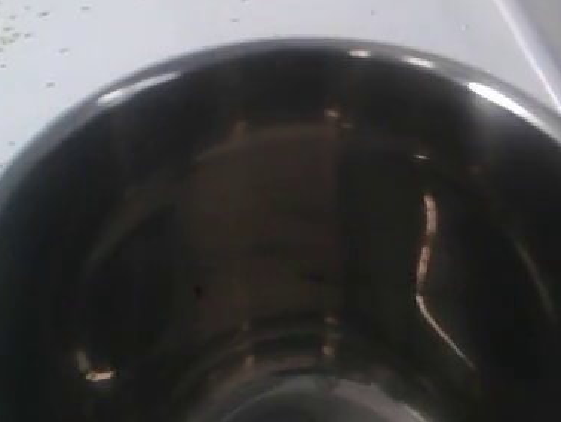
### camera to pixel x=128, y=17 distance pls
Give it in mm.
around 253 mm

### What distance is pixel x=342, y=20 from the camera at (mm)?
around 247 mm

### Between pixel x=71, y=48 and pixel x=472, y=43, how far is it (mm)?
around 138 mm

### What is the distance between the camera and pixel x=131, y=45 (mm)?
around 251 mm

### How far off is pixel x=472, y=43 from whoever took this picture (mm)?
around 242 mm

### Report the depth value at pixel x=71, y=48. Give it in mm.
around 253 mm

### I'd like the distance from the camera to pixel x=67, y=72. Give it in mm.
around 252 mm

### How far from the camera would you say pixel x=60, y=33 is (mm)?
around 254 mm

